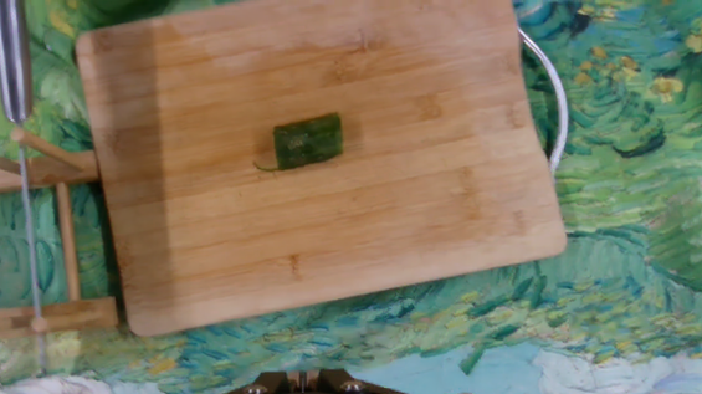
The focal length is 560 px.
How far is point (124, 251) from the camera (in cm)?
42.8
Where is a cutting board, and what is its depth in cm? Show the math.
Pixel: (245, 241)
Edges: (103, 187), (527, 103)
Size in the image = sqrt((527 - 103)**2 + (187 - 103)**2) = 432 px
True size ~ 33.1 cm
Distance from the camera = focal length * true size / size in the image = 560 * 33.1 / 432 = 42.9 cm
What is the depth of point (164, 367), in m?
0.44
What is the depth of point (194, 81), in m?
0.43
